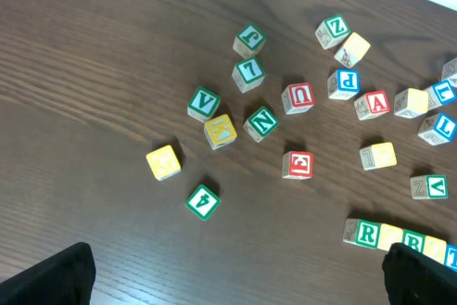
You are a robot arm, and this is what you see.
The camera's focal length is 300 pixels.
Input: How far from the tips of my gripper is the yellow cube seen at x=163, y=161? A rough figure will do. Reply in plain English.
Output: About 259 mm straight-line.
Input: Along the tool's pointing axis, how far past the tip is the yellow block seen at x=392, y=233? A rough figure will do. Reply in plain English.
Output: About 216 mm along the axis.
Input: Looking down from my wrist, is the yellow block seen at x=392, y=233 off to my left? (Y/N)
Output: N
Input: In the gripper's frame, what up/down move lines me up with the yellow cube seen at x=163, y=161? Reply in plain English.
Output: Move 85 mm down.
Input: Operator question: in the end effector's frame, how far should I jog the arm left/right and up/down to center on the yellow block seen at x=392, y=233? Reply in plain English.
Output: It's 191 mm right and 175 mm down.
